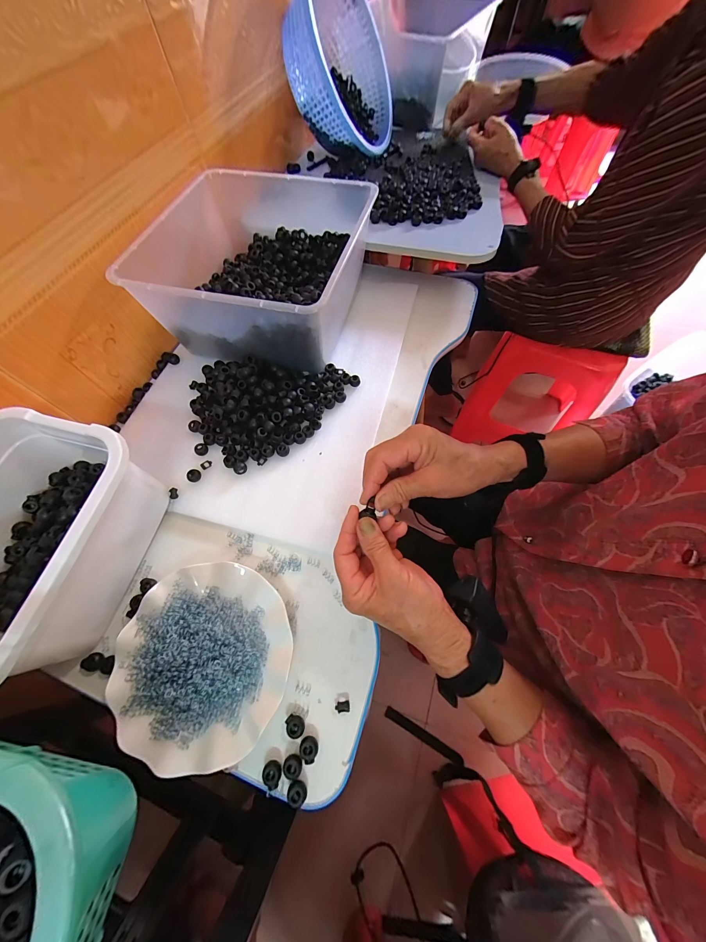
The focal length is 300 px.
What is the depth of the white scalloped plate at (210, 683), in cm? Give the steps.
Edge pixels: (199, 563), (199, 775)
Physical size: about 22.4 cm
Apparent size = 775 - 563 = 212 px
Distance from the camera = focal length * physical size / apparent size = 300 * 22.4 / 212 = 31.7 cm
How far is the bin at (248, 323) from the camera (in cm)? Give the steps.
Edge pixels: (107, 270), (361, 270)
Physical size: about 40.9 cm
Apparent size = 361 - 107 = 254 px
Distance from the camera = focal length * physical size / apparent size = 300 * 40.9 / 254 = 48.3 cm
